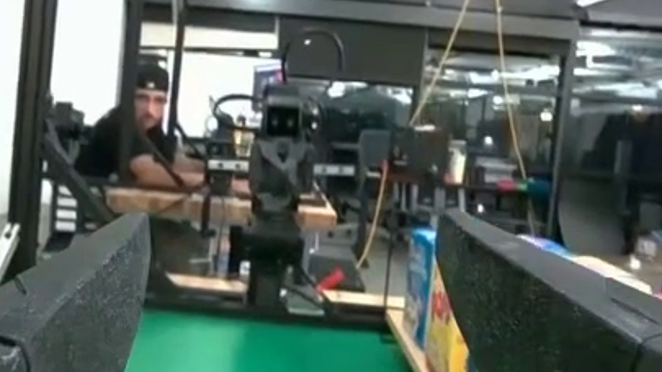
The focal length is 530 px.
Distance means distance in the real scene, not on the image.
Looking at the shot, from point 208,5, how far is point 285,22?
68.3 centimetres

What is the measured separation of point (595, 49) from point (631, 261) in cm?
185.2

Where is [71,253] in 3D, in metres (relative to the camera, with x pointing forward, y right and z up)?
(0.080, -0.041, -0.011)

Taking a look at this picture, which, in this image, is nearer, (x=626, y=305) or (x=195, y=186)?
(x=626, y=305)

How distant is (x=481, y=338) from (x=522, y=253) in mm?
18

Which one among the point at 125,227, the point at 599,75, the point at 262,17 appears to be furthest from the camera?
the point at 599,75

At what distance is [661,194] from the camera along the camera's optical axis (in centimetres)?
515.8

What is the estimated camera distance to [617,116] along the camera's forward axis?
5046 millimetres

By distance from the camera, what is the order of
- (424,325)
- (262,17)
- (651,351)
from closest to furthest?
(651,351)
(424,325)
(262,17)

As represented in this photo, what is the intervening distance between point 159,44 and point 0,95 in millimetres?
1290

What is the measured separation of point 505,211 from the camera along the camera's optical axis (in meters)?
4.524

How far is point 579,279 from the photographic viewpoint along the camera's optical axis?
0.081 m

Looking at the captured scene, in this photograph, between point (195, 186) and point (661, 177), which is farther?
point (661, 177)

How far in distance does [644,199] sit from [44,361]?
5816 millimetres

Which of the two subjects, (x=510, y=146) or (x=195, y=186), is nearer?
(x=195, y=186)

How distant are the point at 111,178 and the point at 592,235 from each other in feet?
14.822

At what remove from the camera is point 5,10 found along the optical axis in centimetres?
370.4

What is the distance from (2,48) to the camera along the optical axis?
3.721m

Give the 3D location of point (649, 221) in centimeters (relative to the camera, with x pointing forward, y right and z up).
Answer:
(518.4, 281.0, -29.8)

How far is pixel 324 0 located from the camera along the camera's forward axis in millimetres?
4489

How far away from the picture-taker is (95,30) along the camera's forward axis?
404.9 cm

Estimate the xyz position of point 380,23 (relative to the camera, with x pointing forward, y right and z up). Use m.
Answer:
(4.574, 0.406, 1.402)

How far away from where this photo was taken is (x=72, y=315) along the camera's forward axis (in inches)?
2.65
